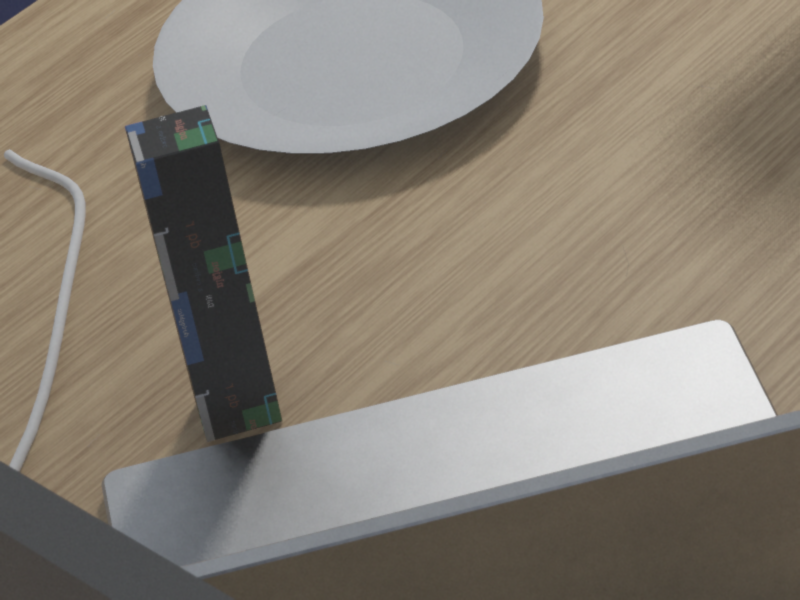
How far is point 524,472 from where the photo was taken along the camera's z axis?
50.46 inches

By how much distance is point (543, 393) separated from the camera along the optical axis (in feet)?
4.348

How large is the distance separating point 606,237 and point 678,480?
45.2 cm

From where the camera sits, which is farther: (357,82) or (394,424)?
(357,82)

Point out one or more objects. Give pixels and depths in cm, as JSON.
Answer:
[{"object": "plate", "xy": [339, 66], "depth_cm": 159.8}]

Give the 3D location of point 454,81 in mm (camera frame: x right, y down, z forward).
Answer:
(35, -139, 1565)

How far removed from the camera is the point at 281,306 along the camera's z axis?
1.429 m

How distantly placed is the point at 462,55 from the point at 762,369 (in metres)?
0.357

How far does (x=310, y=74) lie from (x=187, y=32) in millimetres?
93

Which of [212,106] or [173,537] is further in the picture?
[212,106]

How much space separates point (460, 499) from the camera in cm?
97.9

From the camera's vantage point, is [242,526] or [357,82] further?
[357,82]

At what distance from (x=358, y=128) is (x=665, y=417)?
338 mm

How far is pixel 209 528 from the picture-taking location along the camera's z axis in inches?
50.45

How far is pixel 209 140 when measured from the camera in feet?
4.032

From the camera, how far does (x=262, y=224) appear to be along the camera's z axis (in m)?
1.489

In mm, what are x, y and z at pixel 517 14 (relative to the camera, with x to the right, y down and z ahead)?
(76, -185, 1590)

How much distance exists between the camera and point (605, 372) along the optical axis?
1.331 metres
